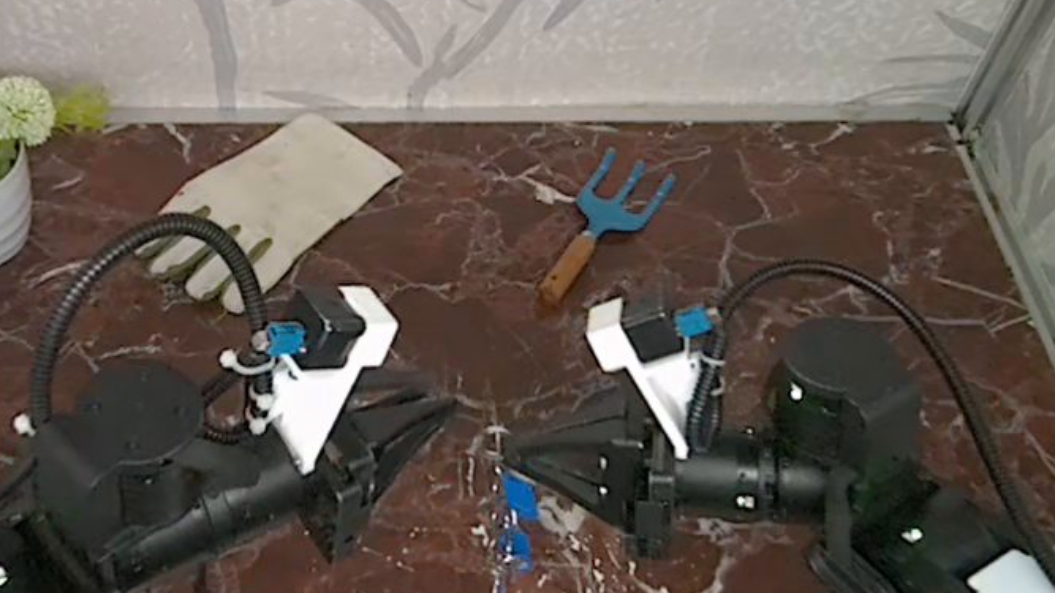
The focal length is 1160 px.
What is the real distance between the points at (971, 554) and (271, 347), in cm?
36.5
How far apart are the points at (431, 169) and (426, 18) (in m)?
0.157
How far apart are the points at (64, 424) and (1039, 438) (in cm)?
87.1
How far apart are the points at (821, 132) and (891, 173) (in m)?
0.081
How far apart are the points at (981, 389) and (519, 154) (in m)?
0.482
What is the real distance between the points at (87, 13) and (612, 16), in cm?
53.7
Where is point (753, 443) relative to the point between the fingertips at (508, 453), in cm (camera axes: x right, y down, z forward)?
13.3, -1.6, -5.3
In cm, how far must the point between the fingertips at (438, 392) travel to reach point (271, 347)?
15.1
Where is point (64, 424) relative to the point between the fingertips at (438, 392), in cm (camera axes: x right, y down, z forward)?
-17.2, -0.9, -15.3
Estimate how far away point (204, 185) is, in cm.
115.7
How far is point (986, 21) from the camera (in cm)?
120.4
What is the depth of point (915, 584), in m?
0.576
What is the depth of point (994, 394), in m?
1.030
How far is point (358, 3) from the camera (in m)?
1.183
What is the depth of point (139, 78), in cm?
125.5
